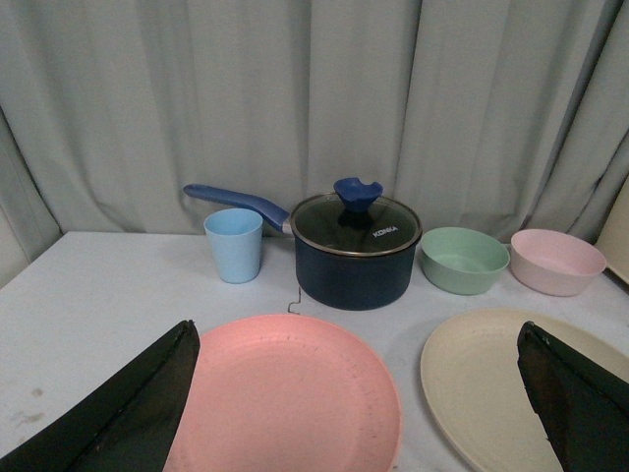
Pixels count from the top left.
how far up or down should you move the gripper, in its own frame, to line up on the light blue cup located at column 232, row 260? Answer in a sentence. In the end effector's frame, the vertical correction needed to align with the light blue cup located at column 232, row 260 is 0.21 m down.
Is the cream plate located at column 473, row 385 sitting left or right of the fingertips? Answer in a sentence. Relative to the gripper, the cream plate located at column 473, row 385 is on the right.
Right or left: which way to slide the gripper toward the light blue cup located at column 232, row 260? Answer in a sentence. Relative to the gripper, the light blue cup located at column 232, row 260 is on the left.
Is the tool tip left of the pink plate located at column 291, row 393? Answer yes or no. no
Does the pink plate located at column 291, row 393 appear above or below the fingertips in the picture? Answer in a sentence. In the picture, the pink plate located at column 291, row 393 is below the fingertips.
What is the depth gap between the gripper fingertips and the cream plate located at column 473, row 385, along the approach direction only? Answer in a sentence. The approach depth from the fingertips to the cream plate located at column 473, row 385 is about 0.19 m.
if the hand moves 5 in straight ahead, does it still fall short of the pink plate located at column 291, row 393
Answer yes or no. yes
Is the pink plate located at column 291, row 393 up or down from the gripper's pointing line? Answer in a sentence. In the gripper's own frame, pointing straight at the pink plate located at column 291, row 393 requires the gripper to move down.
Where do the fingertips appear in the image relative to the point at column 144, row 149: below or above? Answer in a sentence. In the image, the fingertips are below the point at column 144, row 149.
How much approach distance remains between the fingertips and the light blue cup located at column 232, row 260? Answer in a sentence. In the gripper's forward direction, the gap from the tips to the light blue cup located at column 232, row 260 measures 0.36 m.
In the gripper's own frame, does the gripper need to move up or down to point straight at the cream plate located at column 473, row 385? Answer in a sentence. To aim directly at the cream plate located at column 473, row 385, the end effector must shift, in its own frame, down.
